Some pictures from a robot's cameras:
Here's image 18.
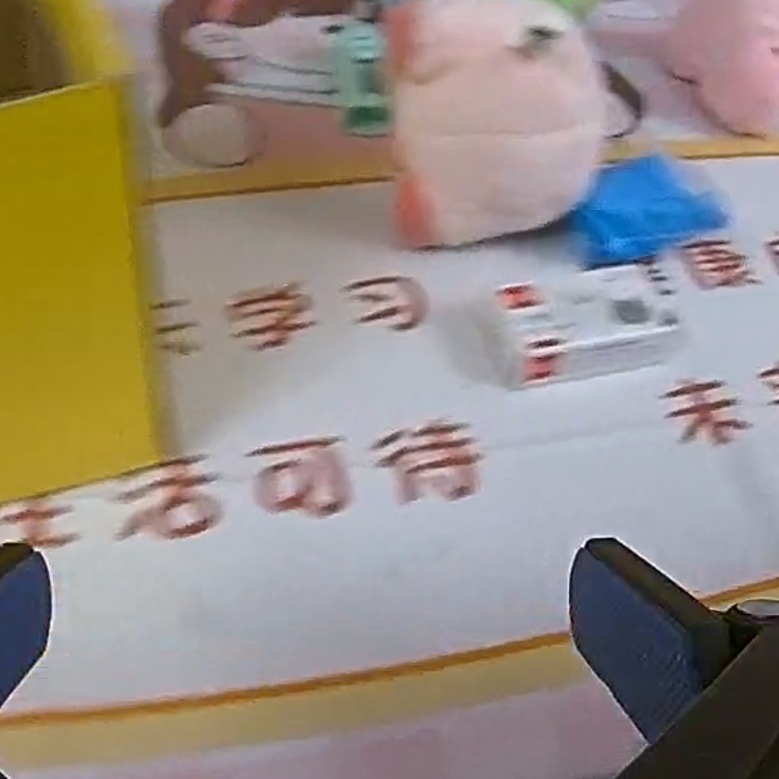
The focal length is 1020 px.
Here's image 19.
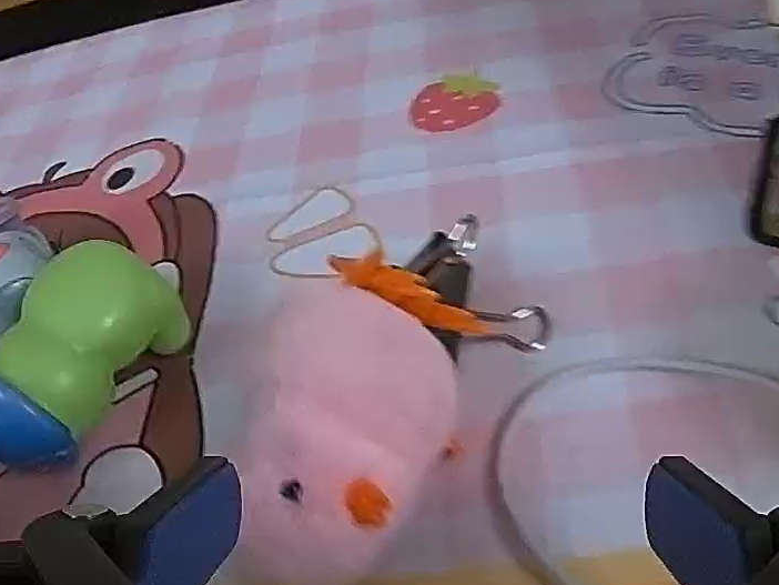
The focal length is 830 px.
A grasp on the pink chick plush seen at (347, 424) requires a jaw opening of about 1.7 inches.
